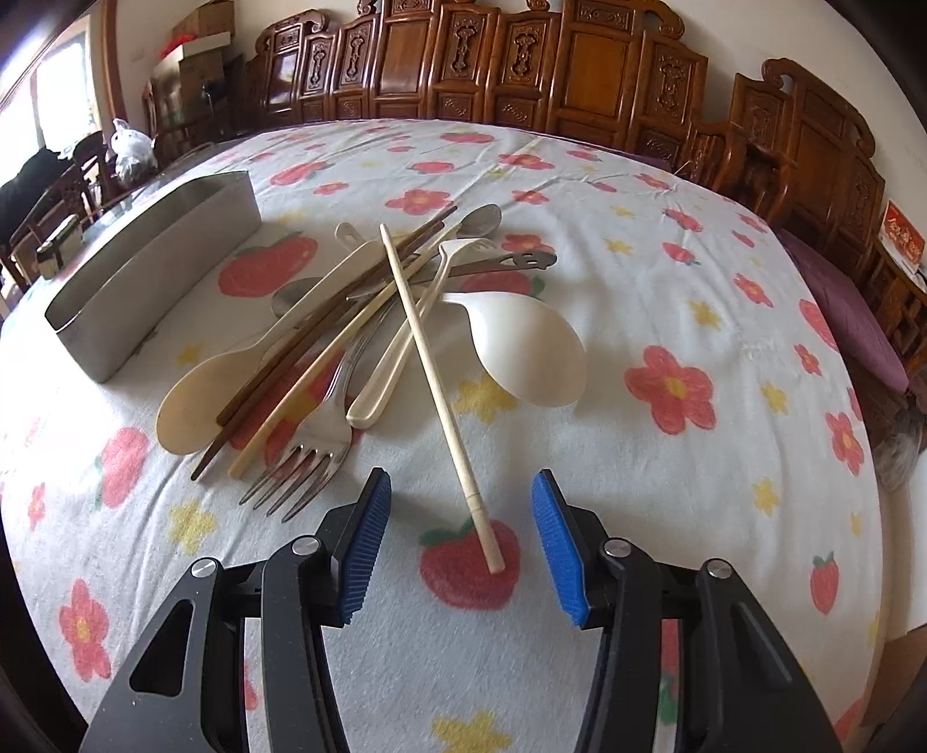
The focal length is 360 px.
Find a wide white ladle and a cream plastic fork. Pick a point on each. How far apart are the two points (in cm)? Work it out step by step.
Wide white ladle: pixel (529, 348), depth: about 14.4 cm
Cream plastic fork: pixel (368, 406), depth: about 14.7 cm
Difference in the image plane: about 7.1 cm
Depth difference = 14.7 - 14.4 = 0.3 cm
Distance = sqrt(difference in the image plane^2 + depth difference^2) = sqrt(7.1^2 + 0.3^2) = 7.1 cm
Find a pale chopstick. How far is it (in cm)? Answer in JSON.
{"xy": [468, 482], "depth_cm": 12.5}
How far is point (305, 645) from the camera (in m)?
0.048
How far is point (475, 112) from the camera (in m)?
0.961
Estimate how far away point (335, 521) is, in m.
0.089
